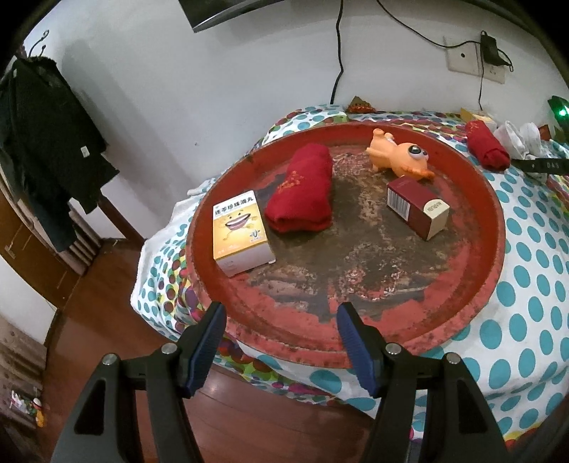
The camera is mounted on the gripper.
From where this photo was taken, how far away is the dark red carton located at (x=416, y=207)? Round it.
approximately 16 cm

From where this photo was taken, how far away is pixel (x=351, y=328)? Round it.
approximately 9 cm

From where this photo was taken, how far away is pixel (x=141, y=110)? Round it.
approximately 53 cm

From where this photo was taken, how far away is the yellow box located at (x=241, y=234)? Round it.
approximately 19 cm

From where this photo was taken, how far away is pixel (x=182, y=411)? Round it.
approximately 5 cm

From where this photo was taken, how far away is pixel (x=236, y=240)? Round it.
approximately 19 cm

